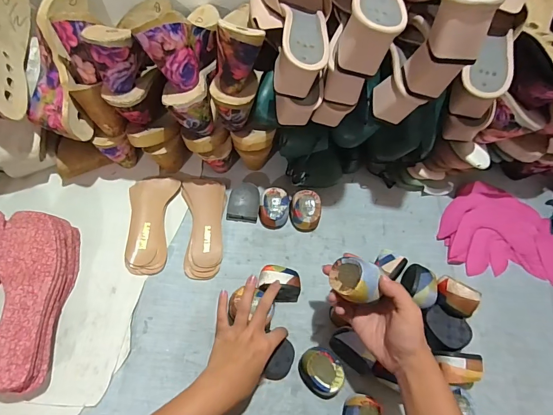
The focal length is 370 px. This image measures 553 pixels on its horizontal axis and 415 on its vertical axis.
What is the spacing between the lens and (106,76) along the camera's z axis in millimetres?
451

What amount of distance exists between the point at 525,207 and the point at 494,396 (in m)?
0.305

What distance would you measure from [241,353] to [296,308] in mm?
146

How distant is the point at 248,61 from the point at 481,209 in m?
0.458

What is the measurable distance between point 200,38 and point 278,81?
0.511 feet

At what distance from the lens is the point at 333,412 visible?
50.8 centimetres

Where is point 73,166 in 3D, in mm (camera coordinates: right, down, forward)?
(-341, -69, 586)

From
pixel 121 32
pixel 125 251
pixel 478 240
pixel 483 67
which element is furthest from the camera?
pixel 478 240

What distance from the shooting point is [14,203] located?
1.948 feet

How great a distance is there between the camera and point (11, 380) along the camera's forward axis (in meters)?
0.428

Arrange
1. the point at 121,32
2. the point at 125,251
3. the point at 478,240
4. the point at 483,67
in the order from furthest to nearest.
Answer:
the point at 478,240, the point at 125,251, the point at 483,67, the point at 121,32

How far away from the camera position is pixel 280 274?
0.536 meters

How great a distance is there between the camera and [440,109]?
0.559m

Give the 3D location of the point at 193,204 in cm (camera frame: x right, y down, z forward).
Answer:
(-14.1, -0.5, 61.1)

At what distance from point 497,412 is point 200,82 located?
602 mm

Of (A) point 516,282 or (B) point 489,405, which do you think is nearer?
(B) point 489,405

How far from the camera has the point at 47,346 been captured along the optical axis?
475 mm

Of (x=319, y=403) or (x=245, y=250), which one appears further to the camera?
(x=245, y=250)

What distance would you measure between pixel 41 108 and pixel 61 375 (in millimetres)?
382

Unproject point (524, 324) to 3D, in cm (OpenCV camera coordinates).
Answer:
(36.1, 17.1, 57.6)

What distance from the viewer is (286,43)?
16.40 inches

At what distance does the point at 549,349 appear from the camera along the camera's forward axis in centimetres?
56.6

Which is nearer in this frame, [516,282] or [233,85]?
[233,85]
